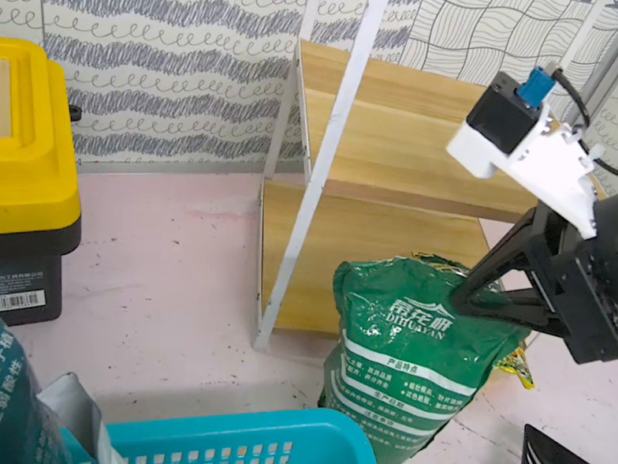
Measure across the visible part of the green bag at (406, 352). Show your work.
Physical size ≈ 12.5 cm
Edges: (334, 279), (460, 408)
Apparent size = √((460 - 334)² + (408 - 279)²) = 180 px
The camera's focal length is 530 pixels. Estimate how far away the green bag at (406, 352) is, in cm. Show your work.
Depth = focal length · physical size / apparent size = 530 · 12.5 / 180 = 36.8 cm
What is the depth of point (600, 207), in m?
0.298
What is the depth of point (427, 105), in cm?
51.4
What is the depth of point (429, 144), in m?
0.466
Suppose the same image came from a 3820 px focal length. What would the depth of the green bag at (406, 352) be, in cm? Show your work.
Depth = focal length · physical size / apparent size = 3820 · 12.5 / 180 = 265.3 cm
